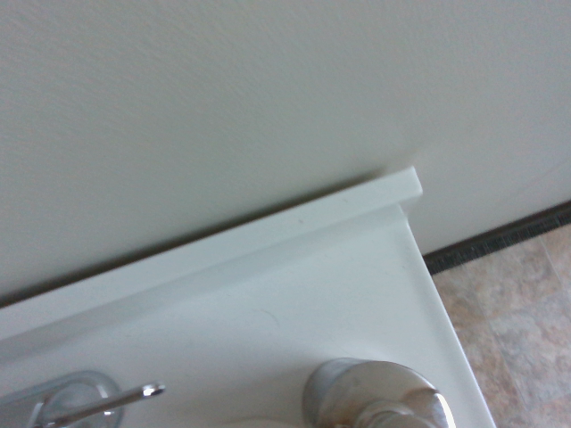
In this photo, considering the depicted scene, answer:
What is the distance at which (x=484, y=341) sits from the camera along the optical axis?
49.01 inches

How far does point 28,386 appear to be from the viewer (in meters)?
0.387

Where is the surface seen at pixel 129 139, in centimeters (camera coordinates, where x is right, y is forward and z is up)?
(-6.5, 22.4, 2.9)

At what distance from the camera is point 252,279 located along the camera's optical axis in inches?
16.23

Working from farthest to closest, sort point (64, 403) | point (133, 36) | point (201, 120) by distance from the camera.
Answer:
point (64, 403) > point (201, 120) > point (133, 36)

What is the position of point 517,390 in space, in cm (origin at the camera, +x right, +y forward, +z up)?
(51.8, 122.5, -40.9)

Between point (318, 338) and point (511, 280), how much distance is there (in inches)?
39.60

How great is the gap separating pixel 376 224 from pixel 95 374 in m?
0.234

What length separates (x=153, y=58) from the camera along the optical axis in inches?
7.14

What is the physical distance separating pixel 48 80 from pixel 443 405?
0.740ft

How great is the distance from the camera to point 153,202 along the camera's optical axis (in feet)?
0.975

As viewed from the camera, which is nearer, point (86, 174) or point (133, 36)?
point (133, 36)

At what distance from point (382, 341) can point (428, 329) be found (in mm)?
37

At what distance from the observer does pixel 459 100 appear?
1.008 feet

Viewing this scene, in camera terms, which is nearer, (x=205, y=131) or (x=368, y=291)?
(x=205, y=131)

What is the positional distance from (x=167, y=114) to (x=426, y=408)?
180 millimetres

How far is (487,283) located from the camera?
1.272m

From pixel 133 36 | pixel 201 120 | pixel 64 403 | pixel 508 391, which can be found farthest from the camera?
pixel 508 391

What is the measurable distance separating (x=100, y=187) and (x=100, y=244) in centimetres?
8.5

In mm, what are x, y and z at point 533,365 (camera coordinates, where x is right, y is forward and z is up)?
(558, 1239, -355)

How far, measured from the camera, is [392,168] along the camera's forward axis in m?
0.385

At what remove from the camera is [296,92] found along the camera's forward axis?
9.21 inches

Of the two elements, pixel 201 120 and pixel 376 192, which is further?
pixel 376 192
